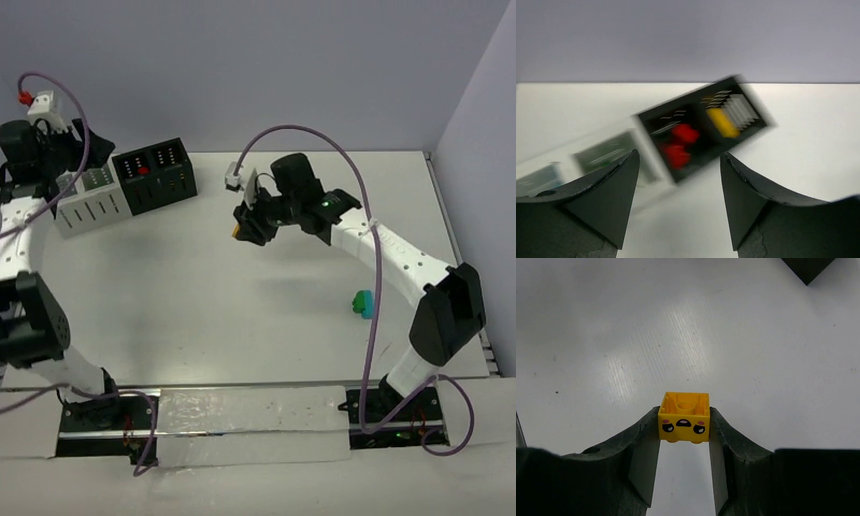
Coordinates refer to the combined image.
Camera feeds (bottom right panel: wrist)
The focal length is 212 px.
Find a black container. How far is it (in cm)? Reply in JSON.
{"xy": [809, 267], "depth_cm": 33.6}
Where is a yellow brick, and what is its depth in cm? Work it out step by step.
Location: (683, 416)
Opposite edges: (658, 417), (709, 418)
Size in the image = √((709 − 658)² + (418 − 417)²) = 51 px
Actual size ≈ 3.2 cm
Distance from the camera = focal length × actual size / size in the image = 212 × 3.2 / 51 = 13.3 cm
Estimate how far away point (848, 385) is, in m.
0.354
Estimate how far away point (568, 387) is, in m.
0.344
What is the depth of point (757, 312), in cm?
35.9
